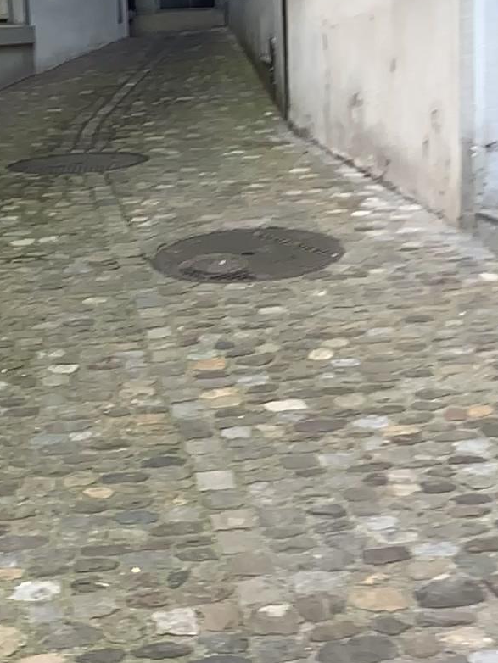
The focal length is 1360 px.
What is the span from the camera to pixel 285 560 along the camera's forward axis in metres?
2.83

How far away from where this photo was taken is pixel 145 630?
259 cm

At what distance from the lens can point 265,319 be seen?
4325 mm

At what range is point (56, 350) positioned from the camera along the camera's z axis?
413 cm

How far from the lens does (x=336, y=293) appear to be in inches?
179

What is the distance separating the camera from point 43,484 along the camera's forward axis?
3226mm

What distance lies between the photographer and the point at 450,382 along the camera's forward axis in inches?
147

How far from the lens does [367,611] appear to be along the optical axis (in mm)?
2633
